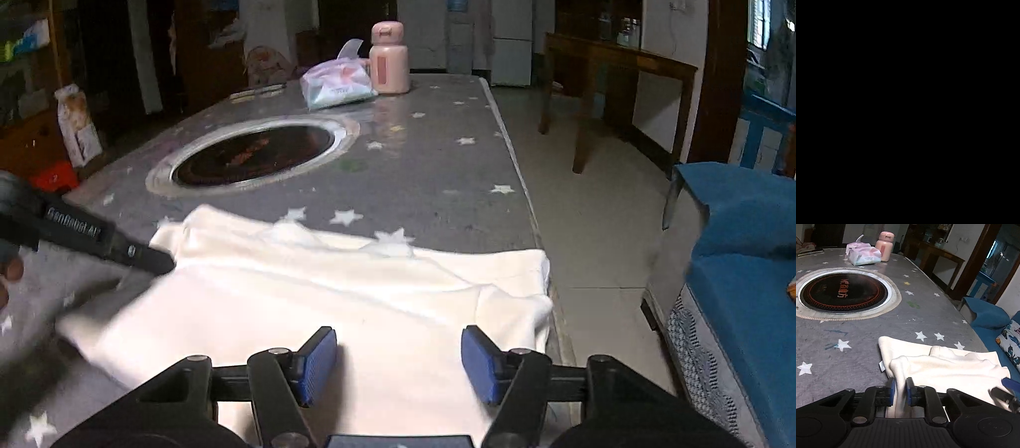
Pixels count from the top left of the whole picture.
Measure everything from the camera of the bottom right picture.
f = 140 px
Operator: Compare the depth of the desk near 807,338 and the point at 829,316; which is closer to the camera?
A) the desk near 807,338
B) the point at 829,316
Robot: A
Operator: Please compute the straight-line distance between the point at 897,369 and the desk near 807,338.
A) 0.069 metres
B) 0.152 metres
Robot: B
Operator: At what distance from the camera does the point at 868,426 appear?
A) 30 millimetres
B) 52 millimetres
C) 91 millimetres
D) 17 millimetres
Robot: B
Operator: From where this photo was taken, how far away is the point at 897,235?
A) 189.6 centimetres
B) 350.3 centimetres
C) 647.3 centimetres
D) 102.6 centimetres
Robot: B
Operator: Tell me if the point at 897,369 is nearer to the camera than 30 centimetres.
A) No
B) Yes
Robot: B
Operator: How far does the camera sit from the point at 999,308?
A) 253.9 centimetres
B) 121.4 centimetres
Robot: B
